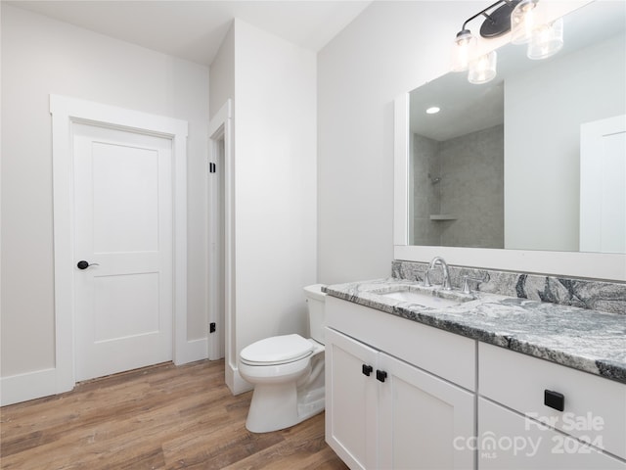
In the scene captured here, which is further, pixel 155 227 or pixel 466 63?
pixel 155 227

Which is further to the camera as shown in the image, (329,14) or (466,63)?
(329,14)

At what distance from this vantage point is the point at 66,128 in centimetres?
210

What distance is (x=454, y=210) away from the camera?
150 cm

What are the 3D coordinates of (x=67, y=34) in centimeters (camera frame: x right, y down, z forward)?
(-177, -144, 212)

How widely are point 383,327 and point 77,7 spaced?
2.76 meters

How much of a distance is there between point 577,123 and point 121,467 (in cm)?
244

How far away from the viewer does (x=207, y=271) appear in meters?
2.67

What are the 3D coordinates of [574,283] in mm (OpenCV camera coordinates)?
(926, 171, 1043)

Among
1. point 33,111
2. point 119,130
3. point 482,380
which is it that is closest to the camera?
point 482,380

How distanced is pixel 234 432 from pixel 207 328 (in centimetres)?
116

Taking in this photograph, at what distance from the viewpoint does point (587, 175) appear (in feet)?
3.41

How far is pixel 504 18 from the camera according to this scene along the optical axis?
1.23 meters

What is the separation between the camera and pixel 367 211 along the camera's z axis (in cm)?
196

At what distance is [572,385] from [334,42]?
2453mm

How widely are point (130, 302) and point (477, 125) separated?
2.73 metres

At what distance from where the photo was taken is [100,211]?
2314mm

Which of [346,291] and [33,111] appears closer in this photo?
[346,291]

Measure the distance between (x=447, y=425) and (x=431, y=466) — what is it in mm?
169

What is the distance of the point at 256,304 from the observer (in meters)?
2.17

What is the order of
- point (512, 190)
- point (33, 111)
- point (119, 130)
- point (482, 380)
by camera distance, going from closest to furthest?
point (482, 380)
point (512, 190)
point (33, 111)
point (119, 130)

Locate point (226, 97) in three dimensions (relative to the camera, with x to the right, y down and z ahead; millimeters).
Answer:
(-662, -1051, 2254)

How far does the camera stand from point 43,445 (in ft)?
5.17
